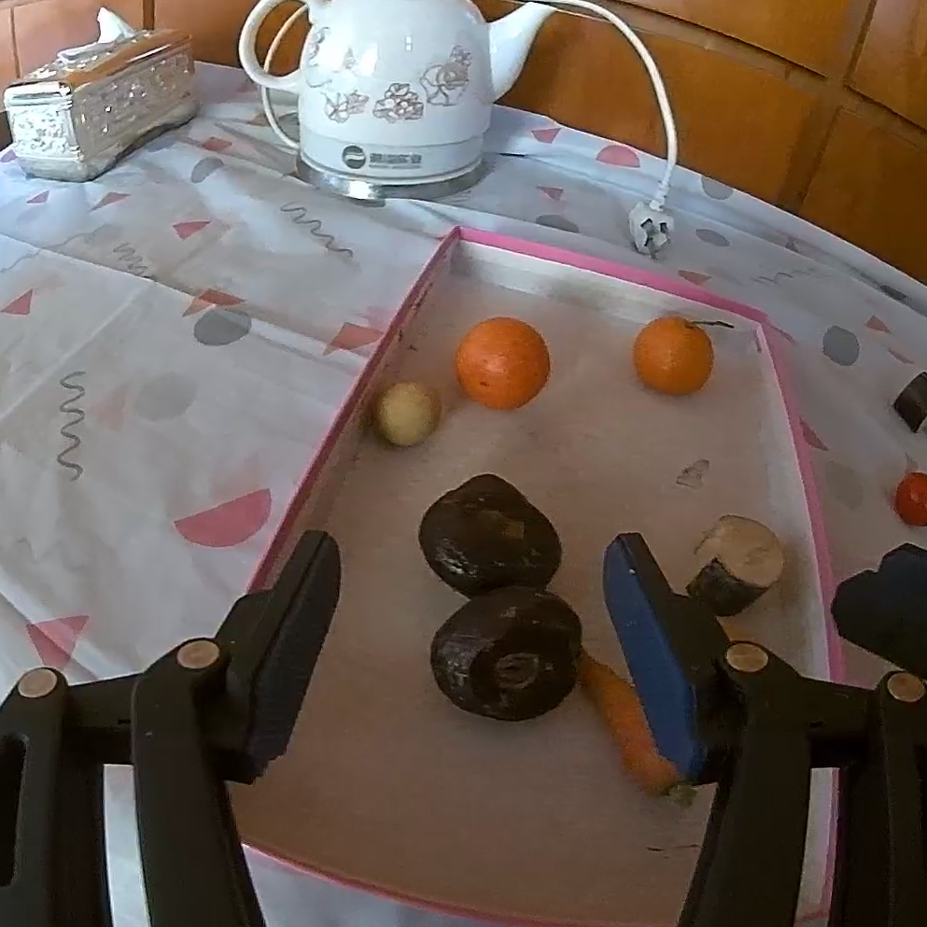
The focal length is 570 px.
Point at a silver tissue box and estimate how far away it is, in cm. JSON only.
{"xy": [102, 105], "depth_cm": 36.9}
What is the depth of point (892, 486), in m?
0.26
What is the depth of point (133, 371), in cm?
24.1
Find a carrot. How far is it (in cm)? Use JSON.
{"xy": [626, 721], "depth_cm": 14.8}
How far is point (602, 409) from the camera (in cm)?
26.0
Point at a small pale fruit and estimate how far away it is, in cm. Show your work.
Position in the image: (407, 413)
Edges: (370, 414), (441, 414)
Size in pixels = 441 − 370 = 71 px
Physical size ≈ 2.7 cm
Depth = focal length × physical size / size in pixels = 570 × 2.7 / 71 = 21.7 cm
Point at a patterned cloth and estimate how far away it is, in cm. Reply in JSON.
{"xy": [55, 375], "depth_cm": 23.1}
